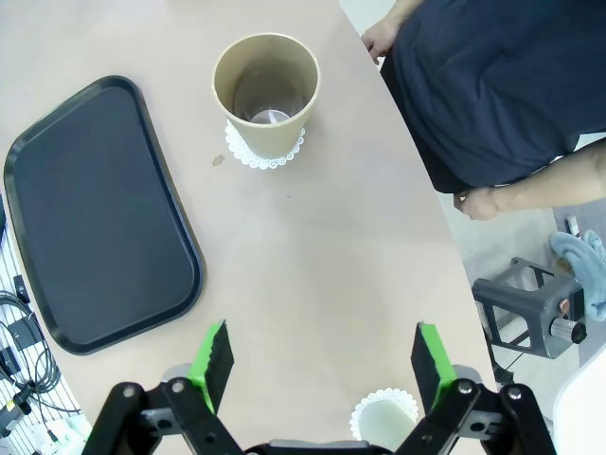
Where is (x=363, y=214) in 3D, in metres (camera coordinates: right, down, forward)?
(0.072, -0.030, 0.414)

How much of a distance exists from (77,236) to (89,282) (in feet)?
0.214

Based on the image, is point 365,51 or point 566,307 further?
point 566,307

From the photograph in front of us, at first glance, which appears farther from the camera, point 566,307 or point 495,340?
point 495,340

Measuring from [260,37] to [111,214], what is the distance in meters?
0.292

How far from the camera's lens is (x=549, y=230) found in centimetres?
138.8

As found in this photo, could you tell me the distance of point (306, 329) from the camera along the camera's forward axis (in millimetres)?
411

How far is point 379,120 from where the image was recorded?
41.5cm

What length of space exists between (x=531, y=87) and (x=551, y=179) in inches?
6.73

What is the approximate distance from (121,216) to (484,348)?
53.1 centimetres

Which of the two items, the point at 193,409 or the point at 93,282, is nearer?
the point at 193,409

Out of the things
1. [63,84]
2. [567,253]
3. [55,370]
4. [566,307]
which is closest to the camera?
[63,84]

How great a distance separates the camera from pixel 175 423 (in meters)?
0.091

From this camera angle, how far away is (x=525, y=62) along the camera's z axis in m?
0.299

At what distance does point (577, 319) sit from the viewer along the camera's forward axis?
0.962m

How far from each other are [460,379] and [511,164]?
1.532 feet

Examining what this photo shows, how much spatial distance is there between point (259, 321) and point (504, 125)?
413mm

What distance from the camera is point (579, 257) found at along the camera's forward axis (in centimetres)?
116.2

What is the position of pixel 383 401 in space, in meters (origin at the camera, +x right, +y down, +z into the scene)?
(0.108, 0.221, 0.419)

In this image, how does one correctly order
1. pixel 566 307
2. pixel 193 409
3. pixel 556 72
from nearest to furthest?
pixel 193 409, pixel 556 72, pixel 566 307

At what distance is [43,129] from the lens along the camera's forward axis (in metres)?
0.380

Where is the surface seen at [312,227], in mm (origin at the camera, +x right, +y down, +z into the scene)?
(10, -14, 410)

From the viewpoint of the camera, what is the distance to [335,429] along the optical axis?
0.415 m
